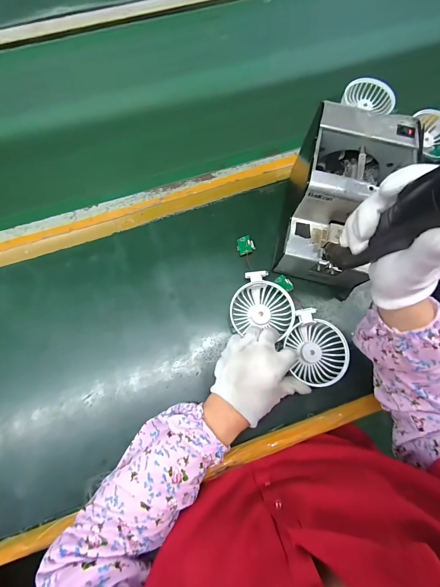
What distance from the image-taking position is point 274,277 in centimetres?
43.2

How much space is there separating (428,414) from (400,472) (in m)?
0.074

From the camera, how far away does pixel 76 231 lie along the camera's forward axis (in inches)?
17.86

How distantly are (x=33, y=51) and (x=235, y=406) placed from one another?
726 millimetres

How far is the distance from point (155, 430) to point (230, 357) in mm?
137

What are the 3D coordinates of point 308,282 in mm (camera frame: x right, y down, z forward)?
(136, -17, 438)

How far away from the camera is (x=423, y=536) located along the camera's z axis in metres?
0.205

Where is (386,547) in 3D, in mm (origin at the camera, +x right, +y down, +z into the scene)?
(113, 172, 192)

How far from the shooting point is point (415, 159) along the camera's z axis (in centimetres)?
33.4

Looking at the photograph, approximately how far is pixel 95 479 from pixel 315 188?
449mm

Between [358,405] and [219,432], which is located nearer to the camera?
[219,432]

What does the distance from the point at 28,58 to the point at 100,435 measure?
68.8 cm

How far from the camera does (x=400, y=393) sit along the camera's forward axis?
32.0cm

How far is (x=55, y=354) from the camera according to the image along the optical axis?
417 mm

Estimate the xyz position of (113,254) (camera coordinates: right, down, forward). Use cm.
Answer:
(-17.0, -6.2, 45.4)

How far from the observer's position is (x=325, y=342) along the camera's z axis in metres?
0.403

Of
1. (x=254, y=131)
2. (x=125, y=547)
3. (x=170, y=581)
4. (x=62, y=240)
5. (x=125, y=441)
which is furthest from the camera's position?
(x=254, y=131)

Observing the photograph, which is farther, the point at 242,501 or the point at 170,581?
the point at 242,501

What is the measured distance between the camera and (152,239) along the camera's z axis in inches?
17.99

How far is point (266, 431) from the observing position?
393mm

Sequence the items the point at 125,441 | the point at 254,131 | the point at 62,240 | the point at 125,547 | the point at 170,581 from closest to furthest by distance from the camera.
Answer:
the point at 170,581, the point at 125,547, the point at 125,441, the point at 62,240, the point at 254,131

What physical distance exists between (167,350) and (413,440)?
12.43 inches

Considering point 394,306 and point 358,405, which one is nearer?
point 394,306
